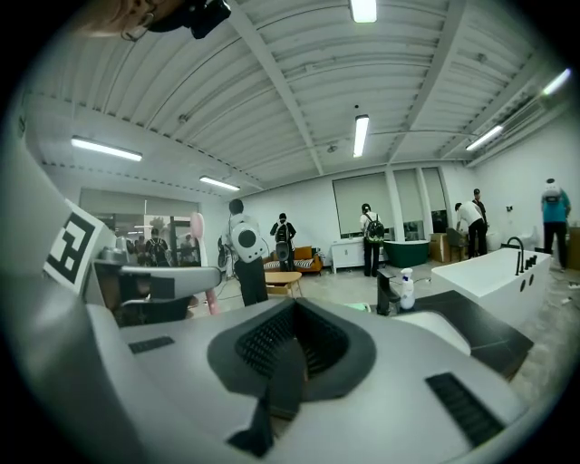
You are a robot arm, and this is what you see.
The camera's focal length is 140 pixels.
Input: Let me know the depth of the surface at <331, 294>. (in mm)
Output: 2263 mm
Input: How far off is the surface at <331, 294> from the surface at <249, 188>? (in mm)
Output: 4135 mm
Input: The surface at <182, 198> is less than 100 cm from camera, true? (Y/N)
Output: N
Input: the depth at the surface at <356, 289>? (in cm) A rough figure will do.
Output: 229 cm
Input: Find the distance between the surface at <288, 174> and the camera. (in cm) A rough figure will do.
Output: 395 cm
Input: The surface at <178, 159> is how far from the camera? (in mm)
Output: 2184 mm
